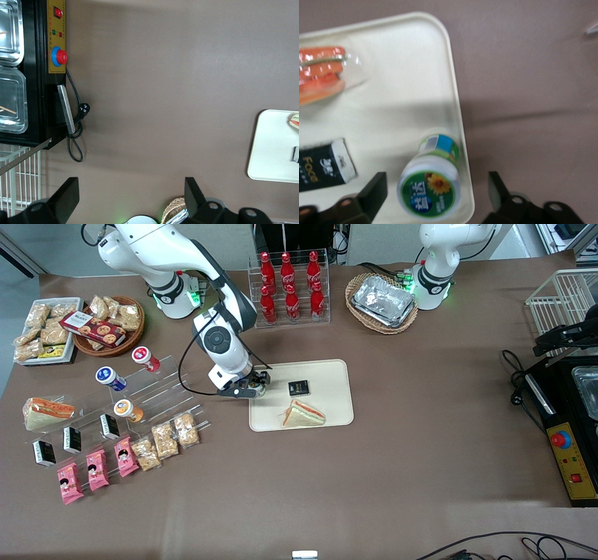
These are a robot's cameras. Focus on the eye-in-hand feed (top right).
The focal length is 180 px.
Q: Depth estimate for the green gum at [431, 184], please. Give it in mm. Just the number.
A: 147
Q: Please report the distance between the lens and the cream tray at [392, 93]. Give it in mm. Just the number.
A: 217
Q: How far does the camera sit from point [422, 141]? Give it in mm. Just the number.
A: 226
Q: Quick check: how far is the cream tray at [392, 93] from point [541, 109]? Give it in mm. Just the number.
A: 179
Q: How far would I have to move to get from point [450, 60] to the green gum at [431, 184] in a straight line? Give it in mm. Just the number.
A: 131
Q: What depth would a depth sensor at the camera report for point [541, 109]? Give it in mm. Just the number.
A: 213
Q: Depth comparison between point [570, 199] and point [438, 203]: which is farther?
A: point [570, 199]
